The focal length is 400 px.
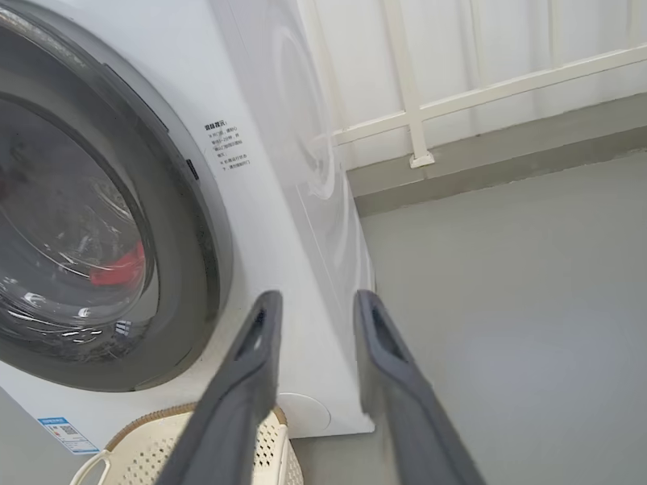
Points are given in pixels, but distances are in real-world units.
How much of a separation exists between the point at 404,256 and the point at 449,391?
412mm

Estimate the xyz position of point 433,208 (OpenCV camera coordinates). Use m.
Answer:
(0.310, -0.094, 1.141)

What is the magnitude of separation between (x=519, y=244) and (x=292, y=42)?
0.636 meters

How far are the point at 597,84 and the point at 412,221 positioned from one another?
694mm

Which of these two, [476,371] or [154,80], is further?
[476,371]

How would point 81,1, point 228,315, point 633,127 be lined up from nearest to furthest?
point 81,1
point 228,315
point 633,127

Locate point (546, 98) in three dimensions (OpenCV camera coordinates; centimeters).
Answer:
(67.2, -43.3, 124.2)

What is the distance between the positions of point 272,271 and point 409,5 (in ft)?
3.187

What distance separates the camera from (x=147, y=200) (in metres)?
0.362

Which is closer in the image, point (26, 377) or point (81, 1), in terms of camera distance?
point (81, 1)

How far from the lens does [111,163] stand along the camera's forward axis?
0.359 meters

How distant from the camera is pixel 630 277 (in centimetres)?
69.8

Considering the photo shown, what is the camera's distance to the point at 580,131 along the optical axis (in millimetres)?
1108

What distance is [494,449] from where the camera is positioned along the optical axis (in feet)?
1.675

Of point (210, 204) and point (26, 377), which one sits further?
point (26, 377)

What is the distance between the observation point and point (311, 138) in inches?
21.82

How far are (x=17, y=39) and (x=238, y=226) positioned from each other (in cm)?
23.2

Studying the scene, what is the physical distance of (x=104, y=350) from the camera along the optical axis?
0.489 m

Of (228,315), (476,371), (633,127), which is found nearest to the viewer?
(228,315)

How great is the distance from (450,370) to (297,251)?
1.274 ft

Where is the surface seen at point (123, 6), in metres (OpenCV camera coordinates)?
(-0.159, -0.188, 0.316)

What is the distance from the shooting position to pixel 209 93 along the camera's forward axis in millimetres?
343

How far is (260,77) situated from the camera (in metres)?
0.397
